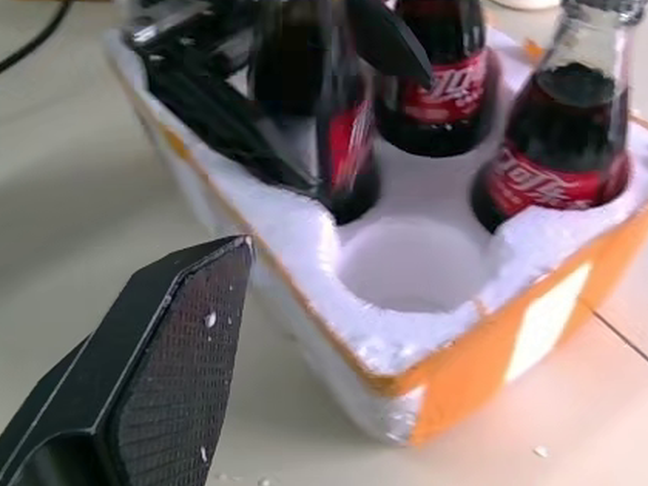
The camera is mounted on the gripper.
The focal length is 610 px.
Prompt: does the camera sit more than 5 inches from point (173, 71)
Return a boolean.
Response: True

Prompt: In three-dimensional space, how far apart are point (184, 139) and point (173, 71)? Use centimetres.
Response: 5.4

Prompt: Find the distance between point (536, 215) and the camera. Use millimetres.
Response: 236

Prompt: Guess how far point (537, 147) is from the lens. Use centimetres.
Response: 23.2

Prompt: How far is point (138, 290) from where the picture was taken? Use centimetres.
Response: 7.6

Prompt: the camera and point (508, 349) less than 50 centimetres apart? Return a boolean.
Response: True

